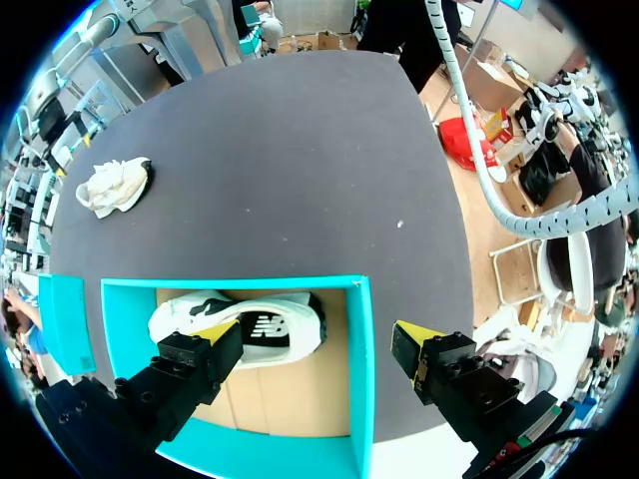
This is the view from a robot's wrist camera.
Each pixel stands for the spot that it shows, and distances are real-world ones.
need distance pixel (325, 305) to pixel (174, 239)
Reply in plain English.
Best guess: 0.307 m.

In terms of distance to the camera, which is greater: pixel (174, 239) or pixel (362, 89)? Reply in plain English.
Farther: pixel (362, 89)

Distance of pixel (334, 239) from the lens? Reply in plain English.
The camera is 0.329 m from pixel (334, 239).

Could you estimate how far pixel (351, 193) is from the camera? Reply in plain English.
About 0.343 m from the camera.

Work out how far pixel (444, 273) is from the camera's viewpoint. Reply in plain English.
Pixel (444, 273) sits about 0.313 m away.

